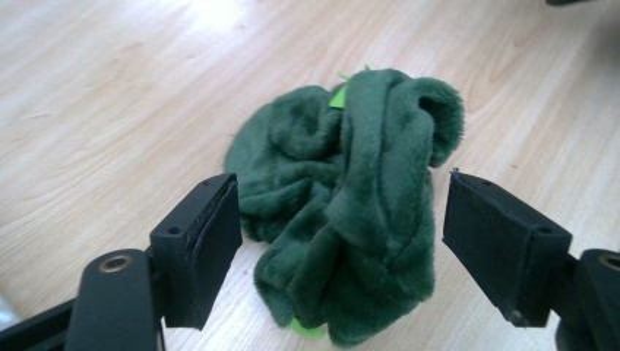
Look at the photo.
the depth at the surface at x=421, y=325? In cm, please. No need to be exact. 20 cm
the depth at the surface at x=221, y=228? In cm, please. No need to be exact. 9 cm
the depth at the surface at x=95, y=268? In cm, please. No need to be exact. 6 cm
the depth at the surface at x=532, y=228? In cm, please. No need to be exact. 7 cm
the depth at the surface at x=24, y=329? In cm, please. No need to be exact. 5 cm
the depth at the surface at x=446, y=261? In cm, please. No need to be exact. 21 cm
